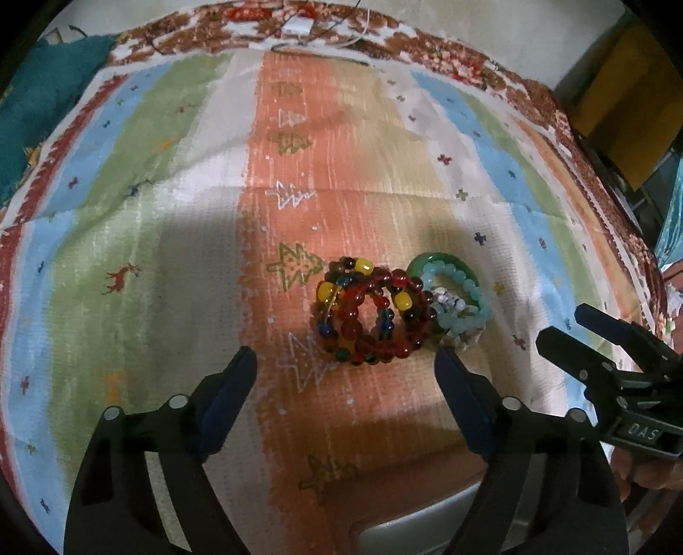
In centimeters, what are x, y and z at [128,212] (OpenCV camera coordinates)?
(-18.7, -6.0, 16.1)

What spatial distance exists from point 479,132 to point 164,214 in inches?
19.82

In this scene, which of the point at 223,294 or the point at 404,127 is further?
the point at 404,127

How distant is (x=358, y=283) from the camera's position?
7.37 inches

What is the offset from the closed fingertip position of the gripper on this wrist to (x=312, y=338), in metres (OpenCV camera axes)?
(-0.022, 0.003, 0.040)

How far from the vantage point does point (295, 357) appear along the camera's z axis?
0.529 ft

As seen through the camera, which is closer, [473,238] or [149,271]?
[149,271]

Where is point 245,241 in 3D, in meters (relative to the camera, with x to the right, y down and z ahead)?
(-0.075, -0.030, 0.186)

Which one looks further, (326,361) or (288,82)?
(288,82)

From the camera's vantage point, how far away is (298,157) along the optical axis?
0.232m

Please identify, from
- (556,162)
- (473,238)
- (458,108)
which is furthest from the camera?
(556,162)

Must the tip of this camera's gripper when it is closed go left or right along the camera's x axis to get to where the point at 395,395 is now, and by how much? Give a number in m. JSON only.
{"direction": "right", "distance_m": 0.034}

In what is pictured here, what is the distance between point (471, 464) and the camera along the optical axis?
0.146m

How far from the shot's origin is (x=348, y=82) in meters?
0.336

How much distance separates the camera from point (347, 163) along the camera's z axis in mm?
247

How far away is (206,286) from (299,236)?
0.080 metres

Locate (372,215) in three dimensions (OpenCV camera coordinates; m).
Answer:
(0.023, -0.059, 0.226)

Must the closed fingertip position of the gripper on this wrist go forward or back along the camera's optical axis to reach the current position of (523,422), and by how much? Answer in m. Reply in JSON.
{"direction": "back", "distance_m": 0.073}

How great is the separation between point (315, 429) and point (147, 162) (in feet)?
0.933

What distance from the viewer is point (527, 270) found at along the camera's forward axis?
0.255 metres

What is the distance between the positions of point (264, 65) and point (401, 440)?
51.7 cm

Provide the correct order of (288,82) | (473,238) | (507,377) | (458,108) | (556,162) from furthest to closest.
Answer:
1. (556,162)
2. (458,108)
3. (288,82)
4. (473,238)
5. (507,377)

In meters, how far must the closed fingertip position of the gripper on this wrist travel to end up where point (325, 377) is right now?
0.043

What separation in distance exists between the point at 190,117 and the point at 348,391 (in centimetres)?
33.6

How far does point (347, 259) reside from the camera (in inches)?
7.79

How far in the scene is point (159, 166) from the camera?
0.618 ft

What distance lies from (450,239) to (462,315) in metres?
0.083
